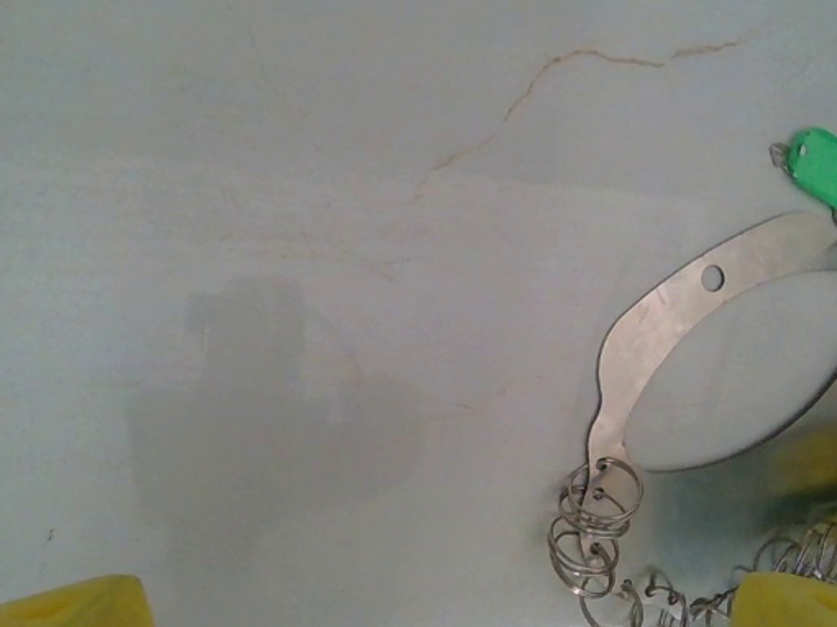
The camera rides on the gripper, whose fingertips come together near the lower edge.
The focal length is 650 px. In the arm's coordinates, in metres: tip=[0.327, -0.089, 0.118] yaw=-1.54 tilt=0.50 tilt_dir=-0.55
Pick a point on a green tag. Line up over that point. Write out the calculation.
Green tag: at (829, 169)
Where the gripper would land: (342, 474)
Error right in the image: about 0.174 m
Error up in the image: about 0.098 m
Image right, in the arm's axes = (cos(yaw), sin(yaw)) = (cos(-1.54), sin(-1.54)) = (0.031, -1.000)
Image up, in the arm's axes = (-sin(yaw), cos(yaw)) = (1.000, 0.031)
Move = error right * image right + error up * image up = 0.174 * (0.031, -1.000) + 0.098 * (1.000, 0.031) = (0.103, -0.171) m
New position = tip + move = (0.327, -0.089) + (0.103, -0.171) = (0.430, -0.260) m
Distance to move = sqrt(0.103^2 + (-0.171)^2) = 0.200 m
Lined up already (within 0.02 m)? 0.200 >= 0.02, so no
